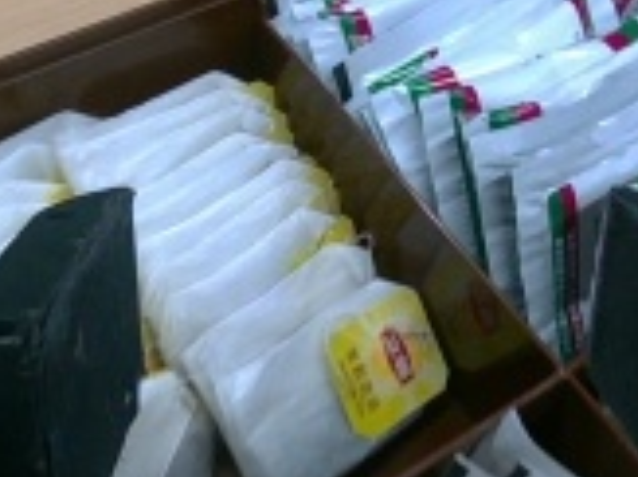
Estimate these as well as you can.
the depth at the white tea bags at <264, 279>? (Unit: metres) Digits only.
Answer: 0.198
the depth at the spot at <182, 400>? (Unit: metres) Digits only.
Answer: 0.188
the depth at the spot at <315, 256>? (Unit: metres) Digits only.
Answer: 0.207
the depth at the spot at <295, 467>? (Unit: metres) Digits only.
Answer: 0.188
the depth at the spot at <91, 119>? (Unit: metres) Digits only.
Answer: 0.217
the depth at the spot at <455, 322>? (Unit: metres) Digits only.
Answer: 0.200
